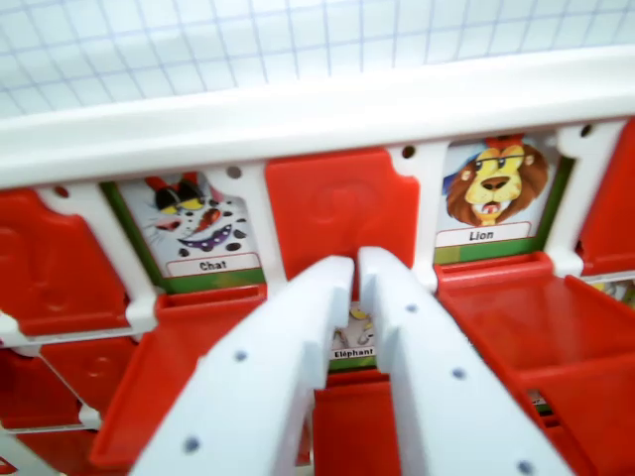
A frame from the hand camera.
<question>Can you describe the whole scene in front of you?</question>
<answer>A game board with a white frame and red plastic flaps fills most of the view, with some flaps showing cartoon animal cards and others covering their slots. Paper with a blue grid lies along the top. The pale tips of my gripper reach in from the bottom, over the board.</answer>
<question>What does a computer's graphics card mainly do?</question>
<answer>It renders images for the display.</answer>
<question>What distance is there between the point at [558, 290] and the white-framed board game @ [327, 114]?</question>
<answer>about 5.9 centimeters</answer>
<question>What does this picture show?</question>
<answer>It shows a close view of a red and white flip-up board game with cartoon animal cards, with gripper fingers in front of it.</answer>
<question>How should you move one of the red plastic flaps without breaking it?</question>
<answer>Swing it gently on its hinge.</answer>
